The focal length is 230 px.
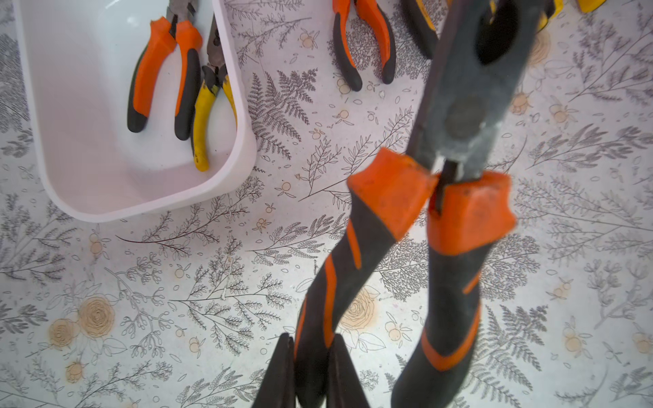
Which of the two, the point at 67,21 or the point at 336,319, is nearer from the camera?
the point at 336,319

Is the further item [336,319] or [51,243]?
[51,243]

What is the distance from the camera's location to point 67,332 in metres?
0.22

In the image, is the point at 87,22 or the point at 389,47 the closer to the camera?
the point at 389,47

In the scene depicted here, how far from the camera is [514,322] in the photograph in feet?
0.66

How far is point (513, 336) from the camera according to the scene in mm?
200

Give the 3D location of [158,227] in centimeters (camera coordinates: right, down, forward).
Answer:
(-15.6, 1.4, 22.3)

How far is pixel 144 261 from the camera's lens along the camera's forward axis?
0.22m

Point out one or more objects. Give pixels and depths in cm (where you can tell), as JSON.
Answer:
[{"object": "long-nose pliers", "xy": [456, 116]}, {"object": "counter", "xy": [177, 300], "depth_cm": 21.9}]

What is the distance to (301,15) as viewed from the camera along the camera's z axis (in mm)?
221

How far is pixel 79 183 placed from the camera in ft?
0.61

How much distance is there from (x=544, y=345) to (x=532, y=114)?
192 millimetres

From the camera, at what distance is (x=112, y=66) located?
232 millimetres

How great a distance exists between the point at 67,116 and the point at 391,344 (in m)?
0.34

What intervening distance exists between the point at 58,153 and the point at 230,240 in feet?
0.48

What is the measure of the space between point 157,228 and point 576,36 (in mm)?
422

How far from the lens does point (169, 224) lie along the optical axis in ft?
0.73

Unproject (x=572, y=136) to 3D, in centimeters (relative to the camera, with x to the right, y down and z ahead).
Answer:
(22.6, -6.3, 20.4)
